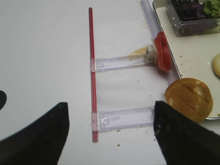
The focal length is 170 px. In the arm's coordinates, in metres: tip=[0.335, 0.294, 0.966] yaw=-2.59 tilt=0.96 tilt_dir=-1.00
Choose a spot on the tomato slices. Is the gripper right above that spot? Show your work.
Tomato slices: pixel (161, 51)
Going straight down, the gripper lands at: (112, 157)
Gap right in the picture ≈ 0.104 m
Gap up in the picture ≈ 0.187 m
Picture right, in the arm's axes = (cos(yaw), sin(yaw)) = (cos(-2.59), sin(-2.59)) = (-0.852, -0.524)
Picture up, in the arm's axes = (-sin(yaw), cos(yaw)) = (0.524, -0.852)
Move = gap right × picture right + gap up × picture up = 0.104 × (-0.852, -0.524) + 0.187 × (0.524, -0.852) = (0.009, -0.214) m
New position = tip + move = (0.335, 0.294) + (0.009, -0.214) = (0.344, 0.080) m
Length of the move = √(0.009² + (-0.214)²) = 0.214 m
Lined up (within 0.02 m)? 0.214 ≥ 0.02, so no
